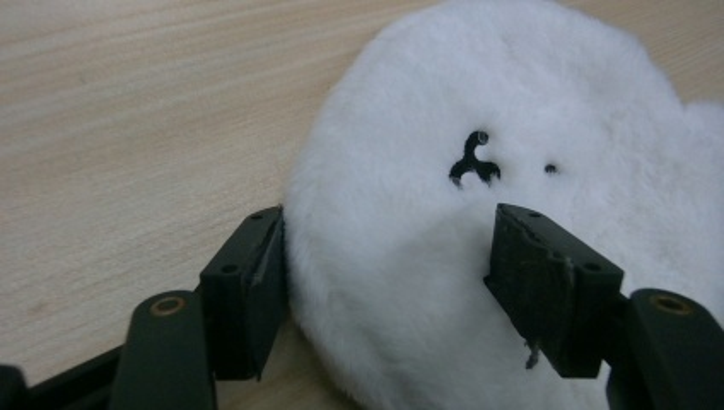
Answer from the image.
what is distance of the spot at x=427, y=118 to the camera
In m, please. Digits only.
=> 0.110
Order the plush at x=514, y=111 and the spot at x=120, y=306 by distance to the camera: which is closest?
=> spot at x=120, y=306
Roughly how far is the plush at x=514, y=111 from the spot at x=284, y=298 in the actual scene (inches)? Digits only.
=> 3.8
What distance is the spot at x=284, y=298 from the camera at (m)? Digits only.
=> 0.087
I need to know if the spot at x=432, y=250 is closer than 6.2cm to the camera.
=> nope
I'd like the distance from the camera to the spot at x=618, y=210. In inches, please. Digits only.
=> 5.0
